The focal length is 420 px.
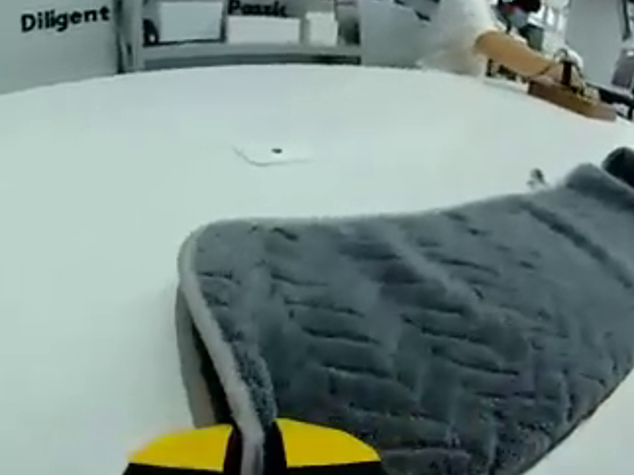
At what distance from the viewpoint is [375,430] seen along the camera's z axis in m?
0.125

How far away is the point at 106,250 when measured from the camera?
0.708ft

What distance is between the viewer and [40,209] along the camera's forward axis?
24.8cm

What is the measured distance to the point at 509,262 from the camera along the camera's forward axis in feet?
0.745

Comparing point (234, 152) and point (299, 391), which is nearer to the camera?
point (299, 391)

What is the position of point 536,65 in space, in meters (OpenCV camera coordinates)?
(0.744, -0.551, 1.151)

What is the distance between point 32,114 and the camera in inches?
18.92

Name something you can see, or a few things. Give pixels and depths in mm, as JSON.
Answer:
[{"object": "grey quilted towel", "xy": [458, 311], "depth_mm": 181}, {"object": "white table", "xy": [4, 283], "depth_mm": 176}, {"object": "person", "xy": [475, 16], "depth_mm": 1254}]

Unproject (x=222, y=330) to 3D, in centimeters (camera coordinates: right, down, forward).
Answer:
(-3.2, 3.2, 13.6)

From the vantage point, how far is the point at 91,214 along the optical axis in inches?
9.78

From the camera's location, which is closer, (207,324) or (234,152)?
(207,324)

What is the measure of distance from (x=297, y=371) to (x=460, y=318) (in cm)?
8.0

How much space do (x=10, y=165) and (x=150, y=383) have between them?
1.012 ft

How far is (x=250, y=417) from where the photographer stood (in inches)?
4.21

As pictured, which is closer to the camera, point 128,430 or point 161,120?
point 128,430

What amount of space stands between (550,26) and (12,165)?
198.02 inches

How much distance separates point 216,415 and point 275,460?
0.173ft

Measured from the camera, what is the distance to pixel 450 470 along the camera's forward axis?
0.115 m
